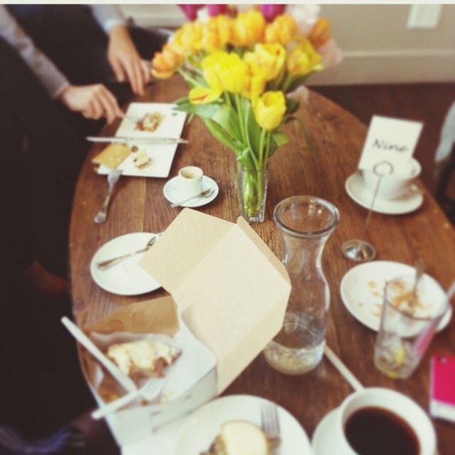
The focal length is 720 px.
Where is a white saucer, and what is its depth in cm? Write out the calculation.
Pixel: (372, 290)
Opposite edges: (340, 288), (443, 295)
Size in the image = sqrt((443 - 340)^2 + (295 - 288)^2) = 103 px
Real size ≈ 14.4 cm
Depth = focal length * real size / size in the image = 720 * 14.4 / 103 = 100.7 cm
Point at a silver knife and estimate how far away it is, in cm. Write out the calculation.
Pixel: (137, 139)
Opposite edges: (85, 138), (187, 141)
Size in the image = sqrt((187 - 85)^2 + (141 - 138)^2) = 102 px
Real size ≈ 18.8 cm
Depth = focal length * real size / size in the image = 720 * 18.8 / 102 = 132.7 cm
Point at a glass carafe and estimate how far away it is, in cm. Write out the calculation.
Pixel: (305, 283)
Opposite edges: (297, 374), (308, 196)
Size in the image = sqrt((308 - 297)^2 + (374 - 196)^2) = 178 px
Real size ≈ 22.7 cm
Depth = focal length * real size / size in the image = 720 * 22.7 / 178 = 91.8 cm
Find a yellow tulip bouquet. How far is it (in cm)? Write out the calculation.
Pixel: (248, 84)
Opposite edges: (248, 218), (250, 9)
Size in the image = sqrt((250 - 248)^2 + (218 - 9)^2) = 209 px
Real size ≈ 30.2 cm
Depth = focal length * real size / size in the image = 720 * 30.2 / 209 = 104.0 cm
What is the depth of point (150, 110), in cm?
145.1
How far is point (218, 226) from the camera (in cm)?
90.8
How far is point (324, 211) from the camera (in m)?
0.927
